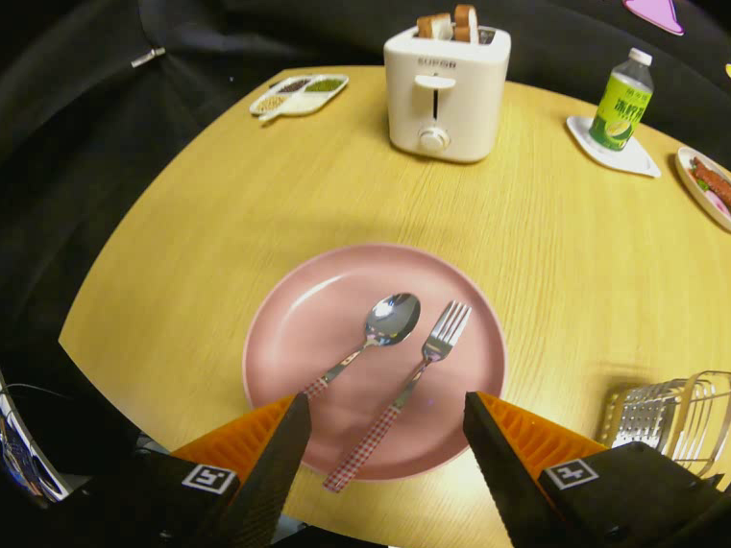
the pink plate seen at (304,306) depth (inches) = 9.9
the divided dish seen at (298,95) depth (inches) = 18.6
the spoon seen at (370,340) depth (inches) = 9.0
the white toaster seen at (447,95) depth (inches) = 10.0
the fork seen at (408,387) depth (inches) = 8.0
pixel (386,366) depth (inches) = 8.6
